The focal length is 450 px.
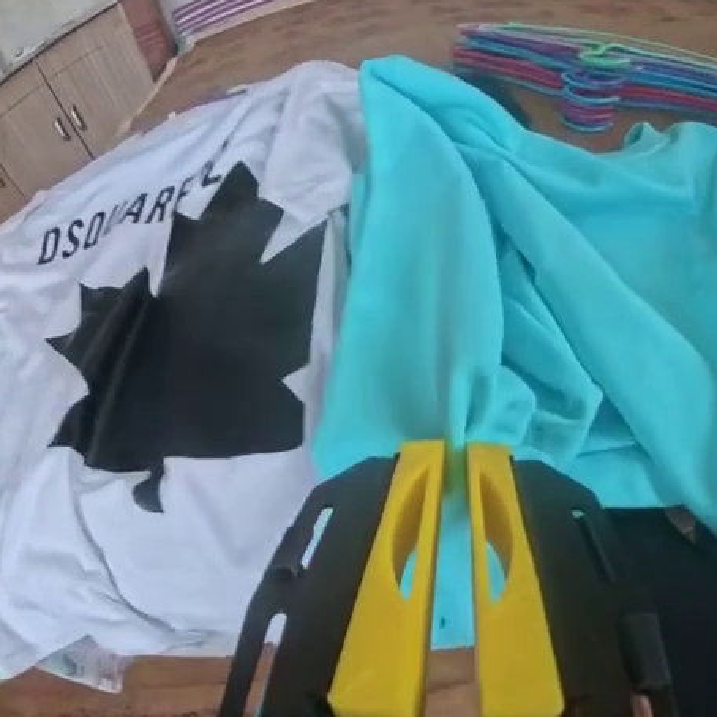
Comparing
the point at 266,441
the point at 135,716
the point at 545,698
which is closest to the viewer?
the point at 545,698

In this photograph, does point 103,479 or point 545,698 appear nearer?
point 545,698

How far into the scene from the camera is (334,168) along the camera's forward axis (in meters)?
0.404

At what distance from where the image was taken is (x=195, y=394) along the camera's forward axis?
11.94 inches

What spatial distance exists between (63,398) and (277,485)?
206 millimetres

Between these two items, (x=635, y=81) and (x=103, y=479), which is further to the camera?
(x=635, y=81)

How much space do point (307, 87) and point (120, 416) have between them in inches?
15.53

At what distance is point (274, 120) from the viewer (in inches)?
18.45

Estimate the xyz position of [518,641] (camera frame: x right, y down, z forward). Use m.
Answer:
(0.025, 0.046, 0.059)

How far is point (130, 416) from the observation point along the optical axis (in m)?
0.321

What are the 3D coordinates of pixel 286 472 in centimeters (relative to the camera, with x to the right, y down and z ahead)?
(-4.2, 6.3, 24.8)

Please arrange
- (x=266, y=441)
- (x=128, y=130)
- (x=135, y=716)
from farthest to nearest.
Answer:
(x=128, y=130)
(x=135, y=716)
(x=266, y=441)

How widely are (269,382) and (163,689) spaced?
37.91 inches

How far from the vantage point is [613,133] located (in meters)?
0.506

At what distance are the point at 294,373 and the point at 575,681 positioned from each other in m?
0.250

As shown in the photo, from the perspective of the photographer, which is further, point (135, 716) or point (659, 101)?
point (135, 716)

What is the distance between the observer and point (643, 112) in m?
0.538

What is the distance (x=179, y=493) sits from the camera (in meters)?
0.263

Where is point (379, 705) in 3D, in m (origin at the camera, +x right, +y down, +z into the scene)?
(0.001, 0.051, 0.054)

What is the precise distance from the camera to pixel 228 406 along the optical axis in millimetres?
286

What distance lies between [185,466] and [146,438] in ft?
0.185

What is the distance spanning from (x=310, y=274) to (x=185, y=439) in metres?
0.150

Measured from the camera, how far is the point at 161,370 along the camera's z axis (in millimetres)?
334
